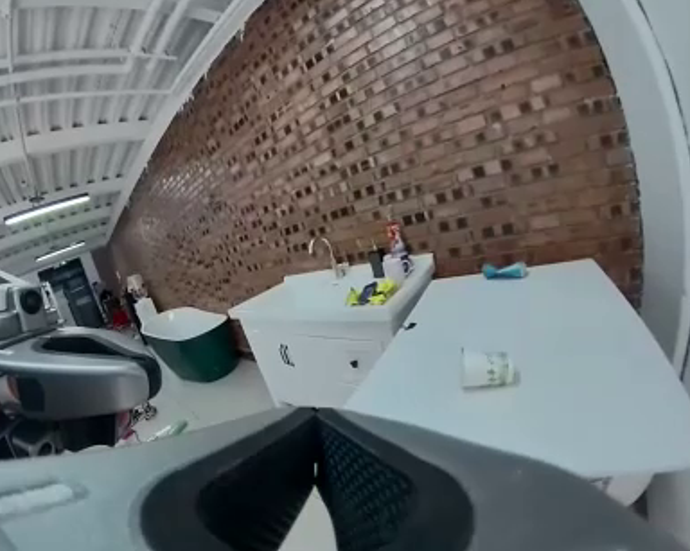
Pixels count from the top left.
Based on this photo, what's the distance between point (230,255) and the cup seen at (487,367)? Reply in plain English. Looks like 2.07 m.
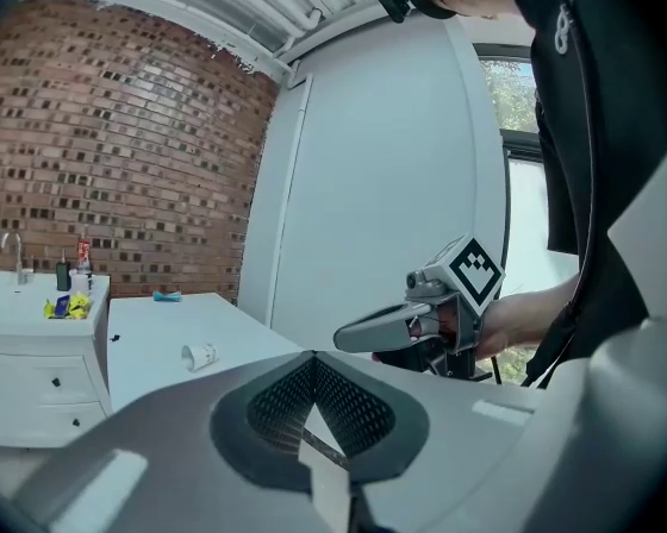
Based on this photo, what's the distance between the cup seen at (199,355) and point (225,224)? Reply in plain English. Looks like 0.95 m.
